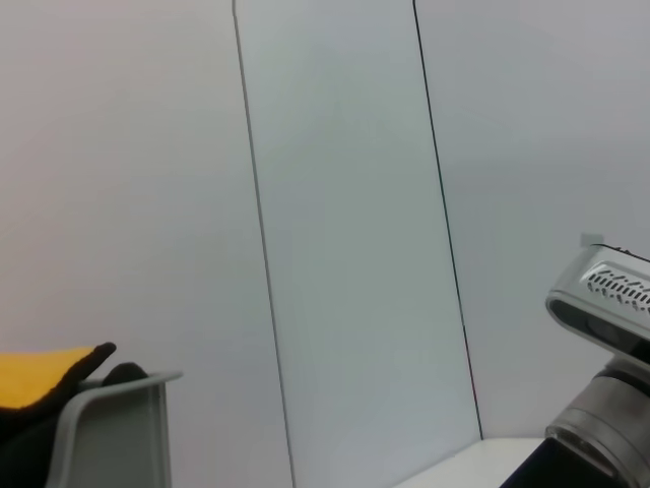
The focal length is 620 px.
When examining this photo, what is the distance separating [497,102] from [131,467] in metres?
0.769

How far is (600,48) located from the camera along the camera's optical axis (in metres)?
0.813

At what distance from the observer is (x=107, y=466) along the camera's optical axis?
0.229 m

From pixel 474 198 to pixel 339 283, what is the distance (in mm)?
285

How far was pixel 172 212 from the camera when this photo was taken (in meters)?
0.564

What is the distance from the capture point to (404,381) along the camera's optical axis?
0.791 m

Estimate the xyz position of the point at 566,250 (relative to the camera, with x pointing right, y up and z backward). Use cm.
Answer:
(33.2, -0.5, -83.5)

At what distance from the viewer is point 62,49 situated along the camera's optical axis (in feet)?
1.637

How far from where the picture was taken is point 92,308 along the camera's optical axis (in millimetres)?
498

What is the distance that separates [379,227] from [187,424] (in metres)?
0.362

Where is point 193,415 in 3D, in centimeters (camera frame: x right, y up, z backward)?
(-11.1, -15.0, -55.5)

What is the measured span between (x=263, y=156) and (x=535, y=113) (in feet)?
1.354

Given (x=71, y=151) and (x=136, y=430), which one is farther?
(x=71, y=151)

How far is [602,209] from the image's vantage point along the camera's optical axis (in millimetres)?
813

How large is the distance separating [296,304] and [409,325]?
0.211m

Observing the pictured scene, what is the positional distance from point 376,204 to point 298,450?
0.321 meters

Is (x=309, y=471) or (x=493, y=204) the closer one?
(x=309, y=471)

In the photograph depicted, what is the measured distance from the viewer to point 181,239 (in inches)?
22.39

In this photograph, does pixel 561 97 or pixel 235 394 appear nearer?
pixel 235 394

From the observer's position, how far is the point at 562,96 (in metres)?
0.835

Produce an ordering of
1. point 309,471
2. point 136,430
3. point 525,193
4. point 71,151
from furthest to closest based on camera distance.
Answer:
point 525,193 > point 309,471 > point 71,151 > point 136,430

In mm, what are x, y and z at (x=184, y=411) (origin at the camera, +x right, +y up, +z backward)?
(-118, -145, -549)

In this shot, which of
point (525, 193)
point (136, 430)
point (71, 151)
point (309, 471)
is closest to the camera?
point (136, 430)
